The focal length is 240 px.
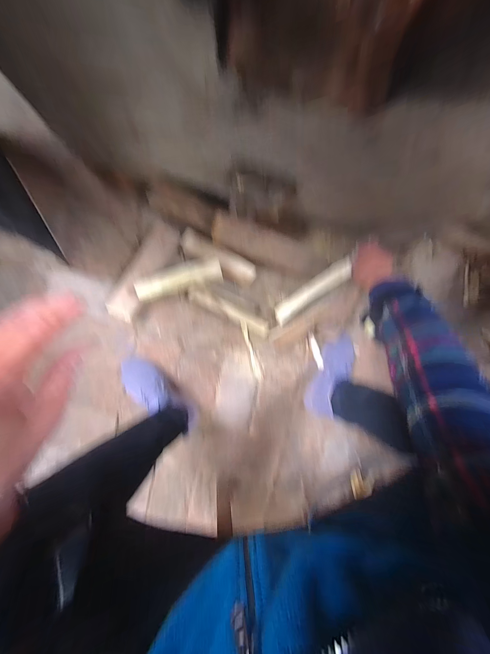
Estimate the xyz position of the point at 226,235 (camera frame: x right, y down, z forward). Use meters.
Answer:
(-0.043, -0.214, 0.570)

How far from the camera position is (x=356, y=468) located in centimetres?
75.4

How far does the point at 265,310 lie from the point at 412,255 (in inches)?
18.36

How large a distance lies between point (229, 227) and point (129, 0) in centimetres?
34.0

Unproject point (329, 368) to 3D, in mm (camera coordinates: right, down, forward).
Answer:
(229, 111, 663)

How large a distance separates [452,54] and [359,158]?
0.160 m

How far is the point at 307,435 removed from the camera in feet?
2.404

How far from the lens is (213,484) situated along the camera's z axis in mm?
714

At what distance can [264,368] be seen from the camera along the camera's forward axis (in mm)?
692

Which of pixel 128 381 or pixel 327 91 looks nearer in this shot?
pixel 327 91

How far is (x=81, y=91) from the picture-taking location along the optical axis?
15.84 inches

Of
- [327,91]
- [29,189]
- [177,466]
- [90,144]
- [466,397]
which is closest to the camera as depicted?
[466,397]

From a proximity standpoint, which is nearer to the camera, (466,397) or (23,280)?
(466,397)

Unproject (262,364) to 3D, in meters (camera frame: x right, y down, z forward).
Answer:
(0.049, 0.104, 0.690)

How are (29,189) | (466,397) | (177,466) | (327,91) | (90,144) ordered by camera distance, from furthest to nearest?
(177,466) → (29,189) → (90,144) → (327,91) → (466,397)

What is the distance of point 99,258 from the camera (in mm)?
624

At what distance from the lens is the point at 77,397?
2.024 feet

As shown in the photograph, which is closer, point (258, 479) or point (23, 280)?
point (23, 280)

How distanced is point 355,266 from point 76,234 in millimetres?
676

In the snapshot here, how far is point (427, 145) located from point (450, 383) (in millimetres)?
320

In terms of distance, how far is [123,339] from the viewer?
24.74 inches

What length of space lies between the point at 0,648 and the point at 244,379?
553mm

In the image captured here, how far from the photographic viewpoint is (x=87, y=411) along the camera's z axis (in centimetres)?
63.4
